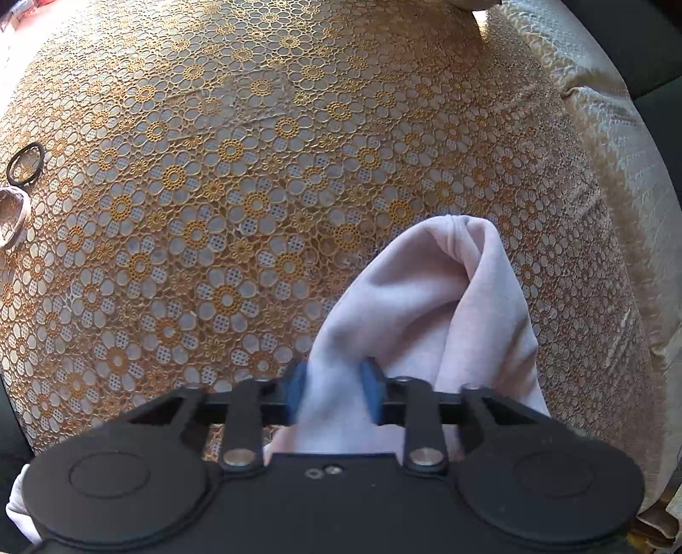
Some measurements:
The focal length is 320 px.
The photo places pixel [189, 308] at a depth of 0.190 m.
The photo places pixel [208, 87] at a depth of 0.203 m.
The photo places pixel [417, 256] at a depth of 0.153 m.
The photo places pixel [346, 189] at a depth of 0.218 m.
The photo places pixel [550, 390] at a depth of 0.245 m.
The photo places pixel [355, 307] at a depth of 0.140 m.
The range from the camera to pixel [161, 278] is 0.187 m.
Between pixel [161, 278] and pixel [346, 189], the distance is 0.142 m.
